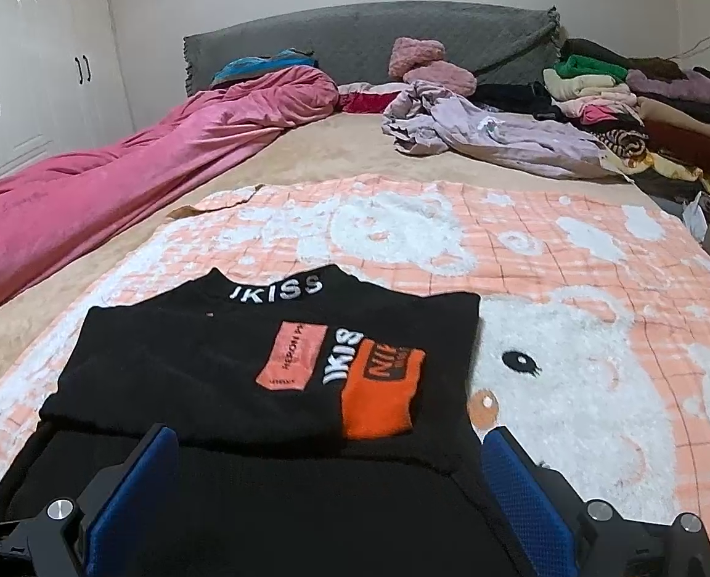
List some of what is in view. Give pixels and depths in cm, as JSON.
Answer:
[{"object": "blanket", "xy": [611, 364], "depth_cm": 27.0}, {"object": "black sweater", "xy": [272, 389], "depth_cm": 26.6}]

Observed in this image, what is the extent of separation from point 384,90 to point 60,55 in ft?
6.974

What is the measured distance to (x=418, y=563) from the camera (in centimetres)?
15.9

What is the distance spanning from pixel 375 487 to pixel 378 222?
385 millimetres

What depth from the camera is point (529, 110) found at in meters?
1.497

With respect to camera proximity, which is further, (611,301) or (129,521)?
(611,301)

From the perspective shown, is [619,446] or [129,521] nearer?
[129,521]

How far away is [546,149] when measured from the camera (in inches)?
29.32

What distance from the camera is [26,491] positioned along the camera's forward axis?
0.180m

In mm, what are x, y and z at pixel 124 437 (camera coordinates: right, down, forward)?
(-175, 111, 233)

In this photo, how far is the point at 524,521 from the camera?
0.250ft

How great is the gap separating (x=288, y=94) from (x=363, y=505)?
149.1 cm

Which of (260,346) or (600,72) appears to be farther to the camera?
(600,72)

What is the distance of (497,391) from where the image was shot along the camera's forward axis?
0.267m

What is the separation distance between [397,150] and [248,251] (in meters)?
0.582

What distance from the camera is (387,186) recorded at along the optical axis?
650 millimetres

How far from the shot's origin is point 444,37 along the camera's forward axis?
63.10 inches

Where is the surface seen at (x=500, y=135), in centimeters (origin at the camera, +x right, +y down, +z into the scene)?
(38.2, -40.3, 88.2)
